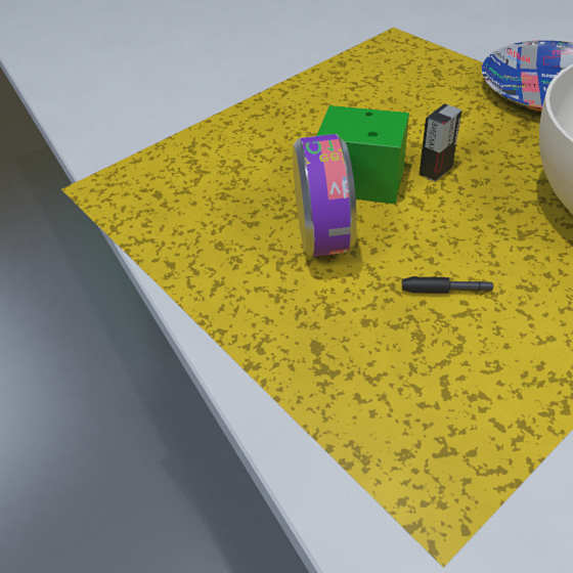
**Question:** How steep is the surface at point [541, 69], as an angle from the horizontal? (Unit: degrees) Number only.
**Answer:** 1

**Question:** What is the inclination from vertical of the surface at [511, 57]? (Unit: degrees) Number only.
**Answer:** 54

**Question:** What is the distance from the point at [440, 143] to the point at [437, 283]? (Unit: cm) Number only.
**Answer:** 13.0

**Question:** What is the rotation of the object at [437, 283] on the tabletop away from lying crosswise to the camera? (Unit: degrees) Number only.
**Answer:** 5

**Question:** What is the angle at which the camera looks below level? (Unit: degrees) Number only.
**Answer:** 47

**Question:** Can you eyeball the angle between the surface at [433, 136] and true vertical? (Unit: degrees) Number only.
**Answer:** 0

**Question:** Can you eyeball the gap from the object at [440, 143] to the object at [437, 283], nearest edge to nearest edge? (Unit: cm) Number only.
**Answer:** 11.7

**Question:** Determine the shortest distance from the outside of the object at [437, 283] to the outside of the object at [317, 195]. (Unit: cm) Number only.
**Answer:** 4.1

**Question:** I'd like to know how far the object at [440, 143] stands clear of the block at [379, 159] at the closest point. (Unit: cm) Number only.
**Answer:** 1.3

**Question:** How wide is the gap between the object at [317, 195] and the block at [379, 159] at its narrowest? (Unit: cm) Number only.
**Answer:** 0.8

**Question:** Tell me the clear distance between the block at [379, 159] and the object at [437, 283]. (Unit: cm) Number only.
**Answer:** 8.9

